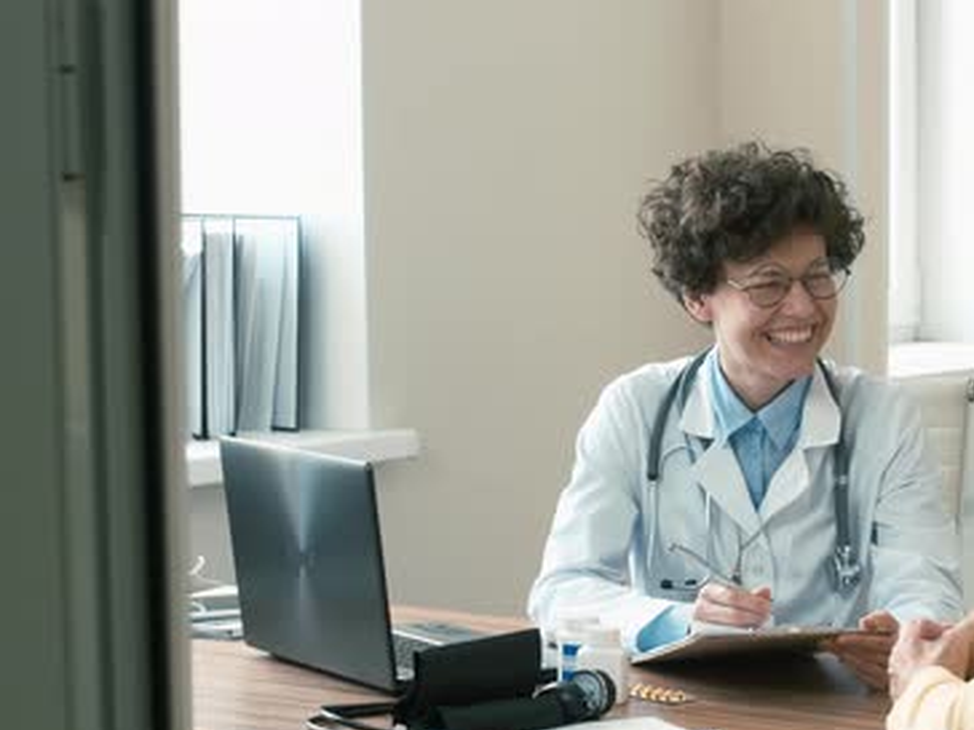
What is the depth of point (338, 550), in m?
2.658
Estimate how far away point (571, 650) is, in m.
2.584
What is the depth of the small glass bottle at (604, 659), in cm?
255.9
